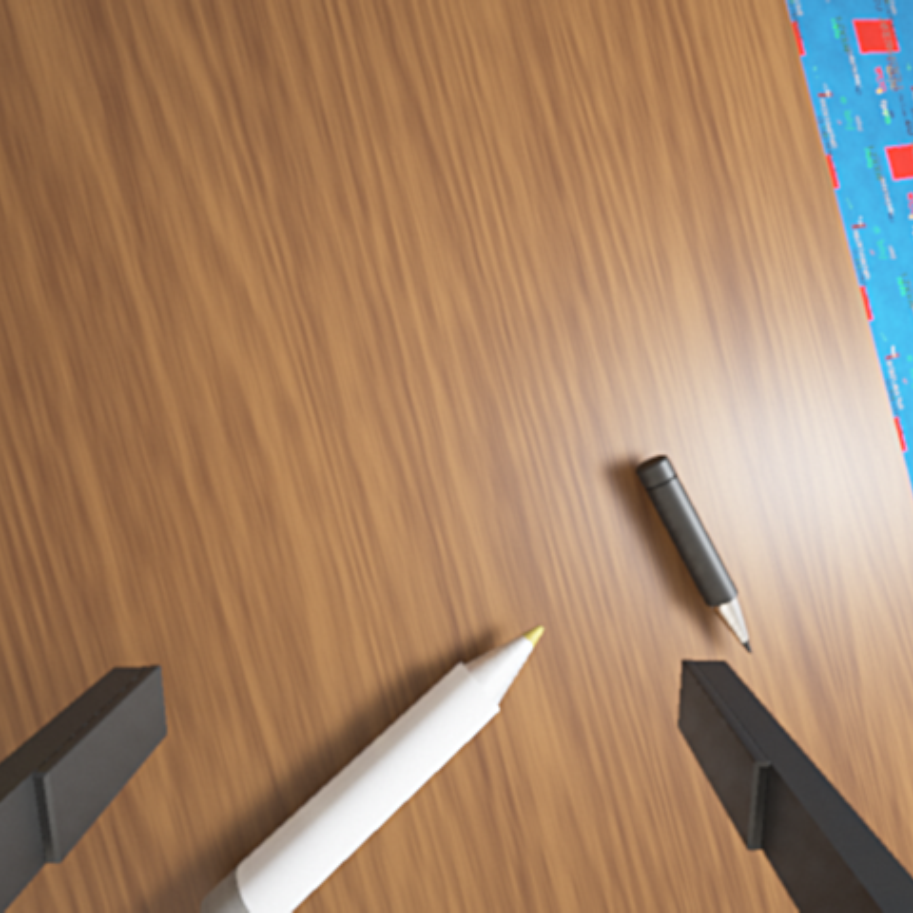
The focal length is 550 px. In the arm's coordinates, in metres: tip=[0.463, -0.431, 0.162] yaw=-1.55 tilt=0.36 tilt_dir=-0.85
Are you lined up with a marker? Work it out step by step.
Marker: at (369, 786)
Where the gripper would land: (382, 620)
Offset right in the image ≈ -0.005 m
Offset up in the image ≈ -0.044 m
Image right, in the arm's axes = (cos(yaw), sin(yaw)) = (cos(-1.55), sin(-1.55)) = (0.021, -1.000)
Image up, in the arm's axes = (-sin(yaw), cos(yaw)) = (1.000, 0.021)
Move = offset right × image right + offset up × image up = -0.005 × (0.021, -1.000) + (-0.044) × (1.000, 0.021) = (-0.044, 0.004) m
Target = tip + move = (0.463, -0.431) + (-0.044, 0.004) = (0.419, -0.427) m
Distance to move = √((-0.044)² + 0.004²) = 0.044 m
Lined up (within 0.02 m)? 0.044 ≥ 0.02, so no
